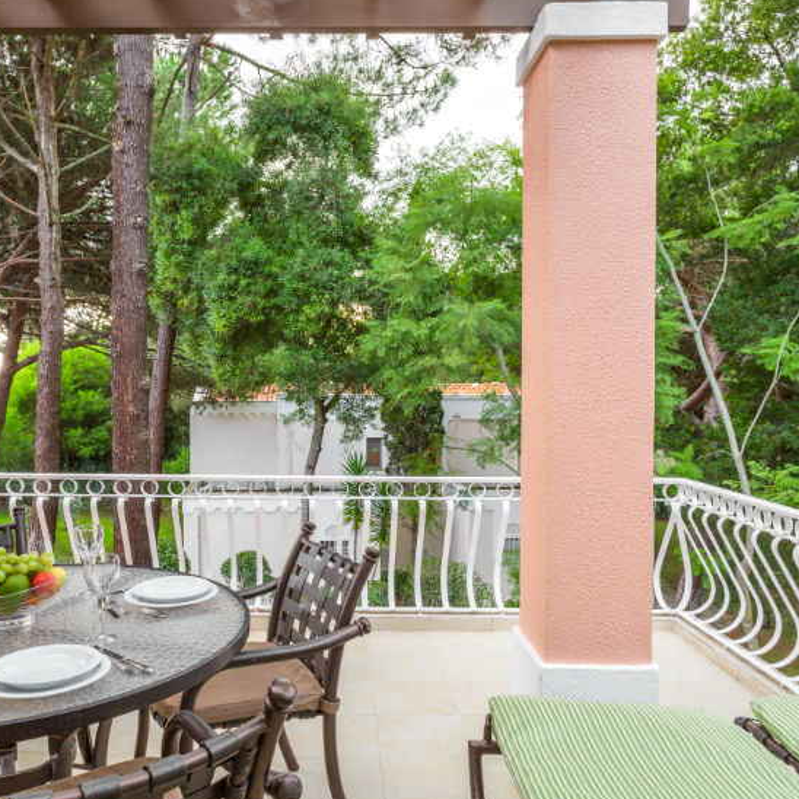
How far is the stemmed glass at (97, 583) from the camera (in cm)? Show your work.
Edges: (91, 524), (114, 642)
Actual size parallel to the image plane: about 33.4 cm
Size in the image = sqrt((114 - 91)^2 + (642 - 524)^2) = 120 px
Focal length: about 680 px
Depth = focal length * actual size / size in the image = 680 * 33.4 / 120 = 189.3 cm
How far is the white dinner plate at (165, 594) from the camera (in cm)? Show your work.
Edges: (123, 597), (217, 586)
Actual size parallel to the image plane: about 27.2 cm
Size in the image = sqrt((217 - 123)^2 + (597 - 586)^2) = 95 px
Depth = focal length * actual size / size in the image = 680 * 27.2 / 95 = 194.7 cm
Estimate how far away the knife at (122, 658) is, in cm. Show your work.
Edges: (92, 644), (152, 673)
Actual size parallel to the image plane: about 14.8 cm
Size in the image = sqrt((152 - 92)^2 + (673 - 644)^2) = 67 px
Depth = focal length * actual size / size in the image = 680 * 14.8 / 67 = 150.2 cm
